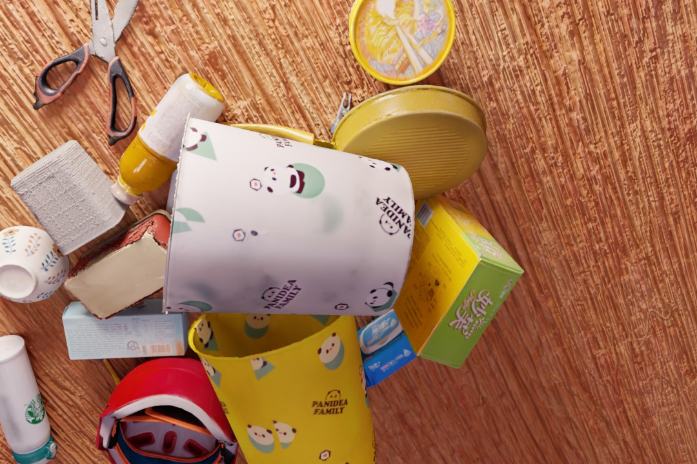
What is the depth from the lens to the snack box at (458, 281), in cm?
80.2
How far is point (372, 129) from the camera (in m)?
0.728
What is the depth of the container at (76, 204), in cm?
77.2
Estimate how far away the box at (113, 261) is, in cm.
81.0
